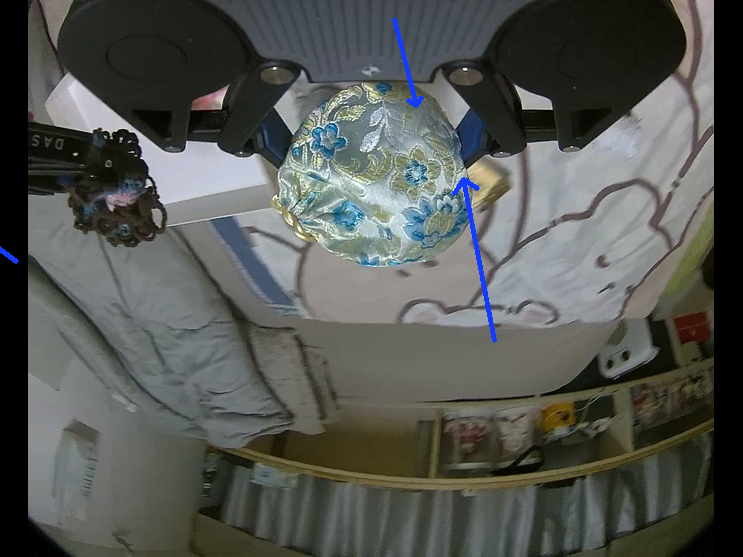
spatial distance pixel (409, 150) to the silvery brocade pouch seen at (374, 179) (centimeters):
1.7
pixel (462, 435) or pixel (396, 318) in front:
pixel (396, 318)
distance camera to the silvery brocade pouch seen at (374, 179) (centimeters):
11.5
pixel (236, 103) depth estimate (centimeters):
7.0
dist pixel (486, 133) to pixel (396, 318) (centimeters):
48.9
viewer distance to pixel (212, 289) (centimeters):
60.1
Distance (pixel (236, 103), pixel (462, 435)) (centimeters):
112.2
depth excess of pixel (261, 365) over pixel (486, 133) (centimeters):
62.6
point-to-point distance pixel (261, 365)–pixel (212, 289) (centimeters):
25.0
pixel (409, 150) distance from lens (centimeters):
11.3
